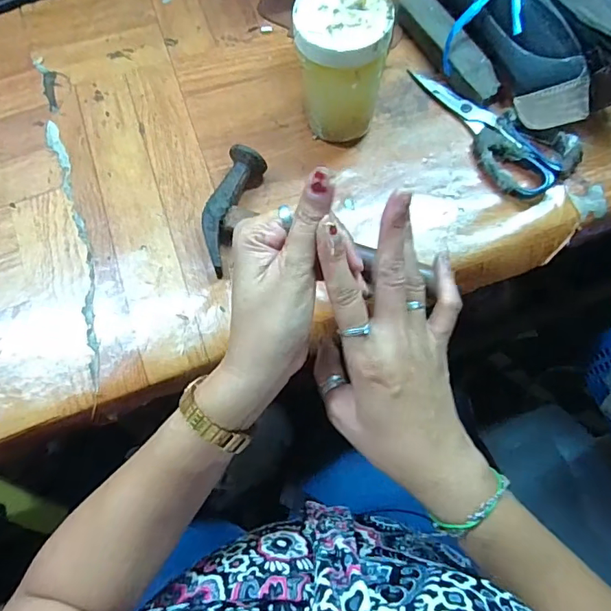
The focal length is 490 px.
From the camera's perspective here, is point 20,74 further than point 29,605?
Yes

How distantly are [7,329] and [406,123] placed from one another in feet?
1.327

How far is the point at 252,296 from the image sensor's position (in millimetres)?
281

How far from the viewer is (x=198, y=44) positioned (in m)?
0.506

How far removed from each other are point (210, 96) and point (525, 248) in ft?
1.113

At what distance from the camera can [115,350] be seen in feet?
1.294

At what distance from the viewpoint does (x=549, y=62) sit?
0.430 meters

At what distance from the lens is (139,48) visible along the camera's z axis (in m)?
0.503

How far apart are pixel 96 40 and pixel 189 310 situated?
32.6 centimetres

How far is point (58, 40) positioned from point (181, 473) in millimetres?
471

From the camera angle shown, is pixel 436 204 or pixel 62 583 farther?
pixel 436 204

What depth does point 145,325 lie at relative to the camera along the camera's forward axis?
0.401m

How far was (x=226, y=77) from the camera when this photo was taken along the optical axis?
49.3 centimetres

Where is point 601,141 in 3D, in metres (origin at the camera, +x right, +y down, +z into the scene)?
(0.289, -0.161, 0.468)

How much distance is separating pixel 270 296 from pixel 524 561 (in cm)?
24.1

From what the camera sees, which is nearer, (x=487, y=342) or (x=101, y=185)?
(x=101, y=185)

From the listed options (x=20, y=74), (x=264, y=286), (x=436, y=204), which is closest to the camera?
(x=264, y=286)

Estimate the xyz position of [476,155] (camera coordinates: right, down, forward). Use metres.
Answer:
(0.163, -0.143, 0.457)

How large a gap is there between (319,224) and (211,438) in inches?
5.66

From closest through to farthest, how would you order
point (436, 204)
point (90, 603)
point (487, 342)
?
point (90, 603) → point (436, 204) → point (487, 342)

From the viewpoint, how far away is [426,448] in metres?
0.297

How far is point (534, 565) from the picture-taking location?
0.324 meters

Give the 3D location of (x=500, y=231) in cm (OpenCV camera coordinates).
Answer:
(17.7, -6.8, 43.9)
